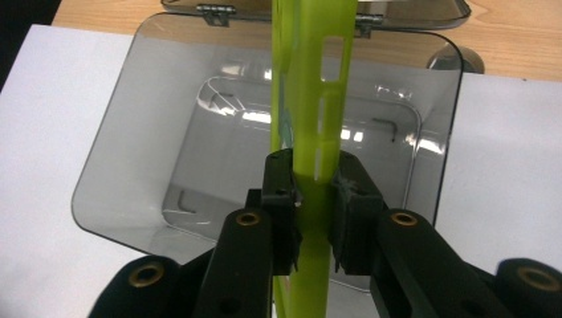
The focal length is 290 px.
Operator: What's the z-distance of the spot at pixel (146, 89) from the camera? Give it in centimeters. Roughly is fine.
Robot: Roughly 24 centimeters.
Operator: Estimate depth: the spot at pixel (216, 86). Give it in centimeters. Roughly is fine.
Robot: Around 31 centimeters.
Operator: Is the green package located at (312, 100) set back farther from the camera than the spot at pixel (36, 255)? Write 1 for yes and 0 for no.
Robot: 0
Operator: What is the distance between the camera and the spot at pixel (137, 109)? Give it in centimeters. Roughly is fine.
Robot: 24 centimeters, roughly.
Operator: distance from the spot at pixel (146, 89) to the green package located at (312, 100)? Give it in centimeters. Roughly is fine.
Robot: Roughly 21 centimeters.
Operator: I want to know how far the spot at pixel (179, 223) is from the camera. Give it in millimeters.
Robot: The spot at pixel (179, 223) sits about 286 millimeters away.
